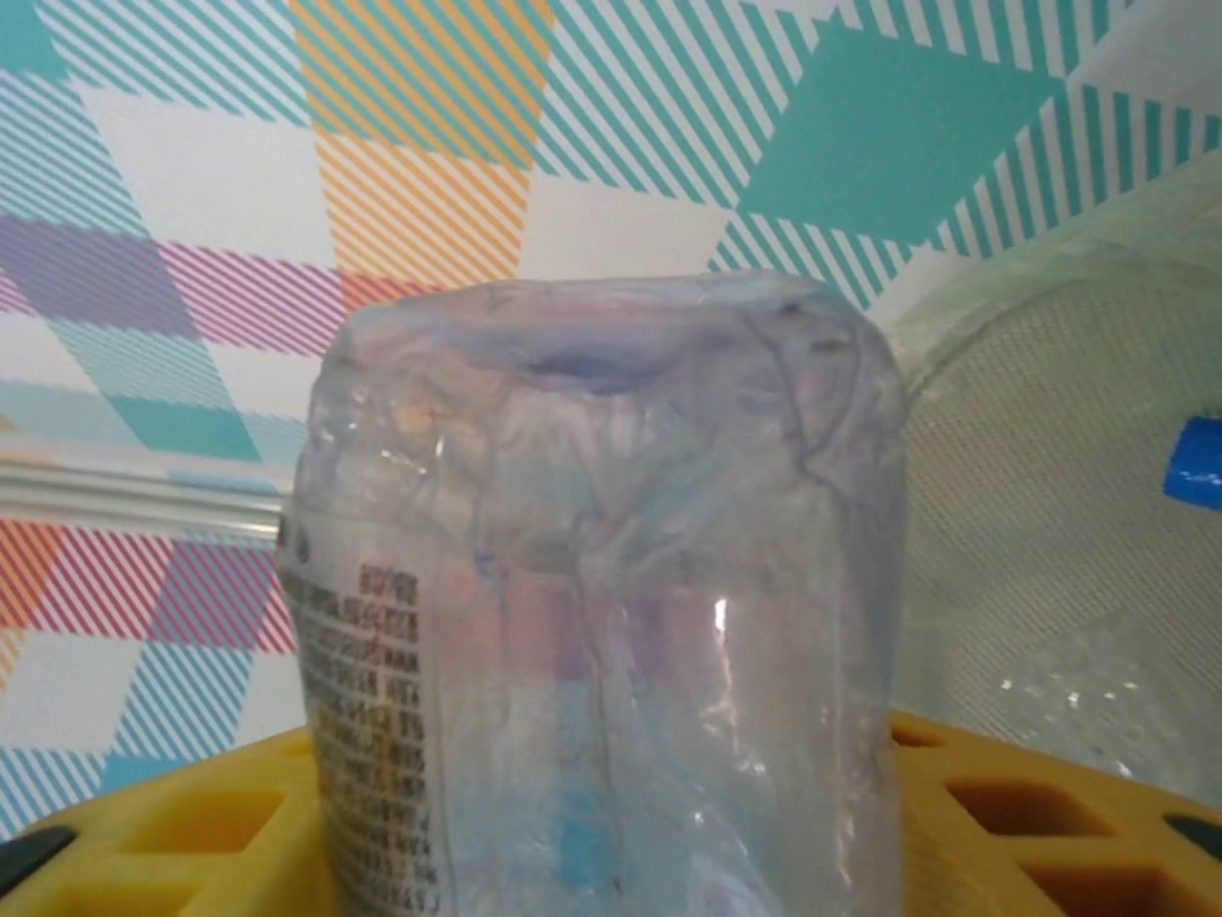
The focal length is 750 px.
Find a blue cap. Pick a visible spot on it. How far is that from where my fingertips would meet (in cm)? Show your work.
Where the fingertips would meet: pixel (614, 744), depth ≈ 9.3 cm
Blue cap: pixel (1194, 472), depth ≈ 25.3 cm
Ahead = object depth − fingertip depth = 25.3 − 9.3 = 16.0 cm
Right of the fingertips ≈ 20.0 cm
Down from the fingertips ≈ -3.1 cm
Distance = √(ahead² + right² + down²) = √(16.0² + 20.0² + (-3.1)²) = 25.8 cm
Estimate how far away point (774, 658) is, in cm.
6.1
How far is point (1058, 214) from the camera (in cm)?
31.0
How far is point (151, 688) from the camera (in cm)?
60.4
